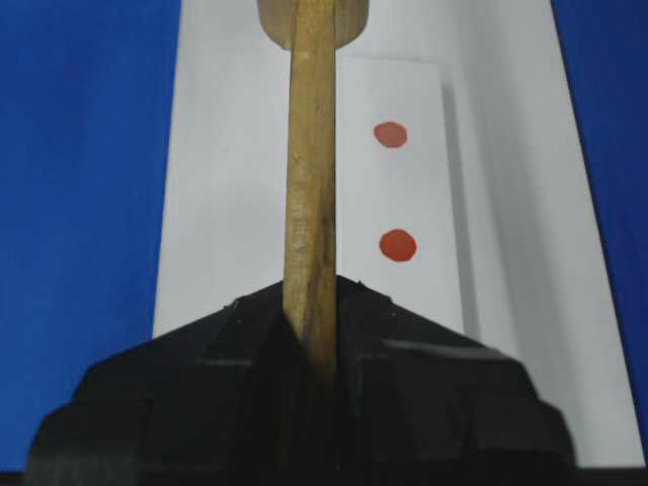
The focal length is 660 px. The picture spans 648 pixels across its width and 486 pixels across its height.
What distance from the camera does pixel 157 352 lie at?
0.089 m

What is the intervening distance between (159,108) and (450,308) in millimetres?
190

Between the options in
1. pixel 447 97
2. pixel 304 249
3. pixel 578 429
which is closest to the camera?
pixel 304 249

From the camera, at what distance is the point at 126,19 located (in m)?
0.385

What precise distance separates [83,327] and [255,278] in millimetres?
83

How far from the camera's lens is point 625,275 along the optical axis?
342mm

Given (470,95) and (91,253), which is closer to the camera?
(91,253)

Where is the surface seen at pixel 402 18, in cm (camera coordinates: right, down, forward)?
(5.0, -14.3, 40.1)

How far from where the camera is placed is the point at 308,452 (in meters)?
0.120

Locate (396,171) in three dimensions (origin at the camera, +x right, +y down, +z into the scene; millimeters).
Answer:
(39, -41, 334)

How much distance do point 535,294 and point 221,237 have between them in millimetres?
160

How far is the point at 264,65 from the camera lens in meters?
0.377

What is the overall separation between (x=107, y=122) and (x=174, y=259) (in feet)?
0.301

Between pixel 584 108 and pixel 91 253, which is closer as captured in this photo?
pixel 91 253

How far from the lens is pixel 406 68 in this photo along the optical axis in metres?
0.367

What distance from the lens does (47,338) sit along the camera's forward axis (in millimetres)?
302

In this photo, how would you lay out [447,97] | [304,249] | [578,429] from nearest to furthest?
1. [304,249]
2. [578,429]
3. [447,97]

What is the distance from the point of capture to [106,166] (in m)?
0.342

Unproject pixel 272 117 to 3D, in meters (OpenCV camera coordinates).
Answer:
(-0.026, -0.074, 0.361)

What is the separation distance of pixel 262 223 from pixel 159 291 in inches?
2.41

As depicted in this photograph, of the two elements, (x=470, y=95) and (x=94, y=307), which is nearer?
(x=94, y=307)

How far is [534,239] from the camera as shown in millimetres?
344

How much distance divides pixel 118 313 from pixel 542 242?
216 mm
